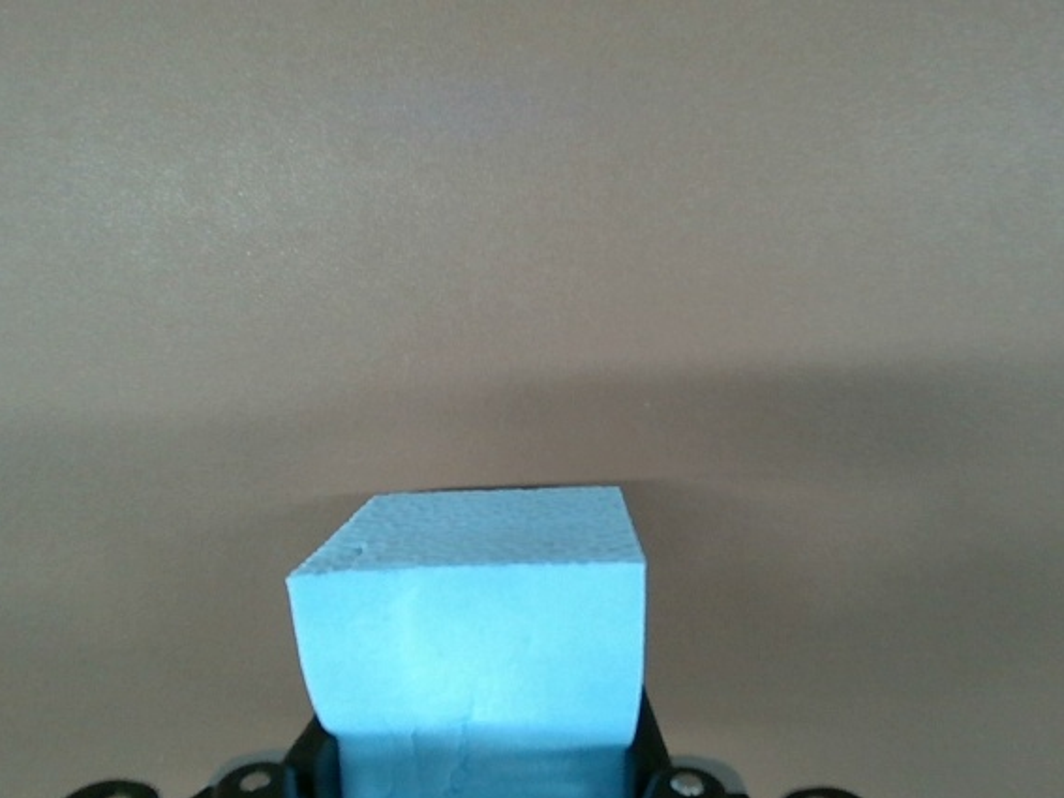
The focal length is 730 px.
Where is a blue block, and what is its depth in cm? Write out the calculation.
Position in the image: (470, 620)
Edges: (308, 689), (640, 685)
Size in pixels = sqrt((640 - 308)^2 + (689 - 685)^2) = 332 px
Actual size ≈ 5.7 cm
Distance from the camera = focal length * actual size / size in pixels = 730 * 5.7 / 332 = 12.5 cm
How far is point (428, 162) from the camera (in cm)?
18.3
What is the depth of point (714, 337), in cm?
19.1
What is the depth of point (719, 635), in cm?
20.7
